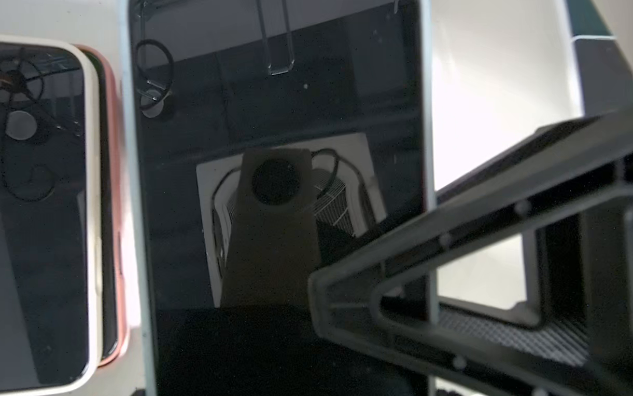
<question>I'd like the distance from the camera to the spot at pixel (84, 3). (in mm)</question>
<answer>Roughly 188 mm.</answer>
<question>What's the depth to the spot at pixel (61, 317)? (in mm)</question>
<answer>Approximately 150 mm.</answer>
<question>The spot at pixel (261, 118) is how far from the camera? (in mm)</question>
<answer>Around 91 mm.</answer>
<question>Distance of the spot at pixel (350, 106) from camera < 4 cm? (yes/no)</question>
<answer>no</answer>
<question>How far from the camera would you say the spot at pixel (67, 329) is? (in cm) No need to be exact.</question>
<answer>It's about 15 cm away.</answer>
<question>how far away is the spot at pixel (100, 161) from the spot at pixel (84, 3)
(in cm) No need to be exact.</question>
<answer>Just about 9 cm.</answer>
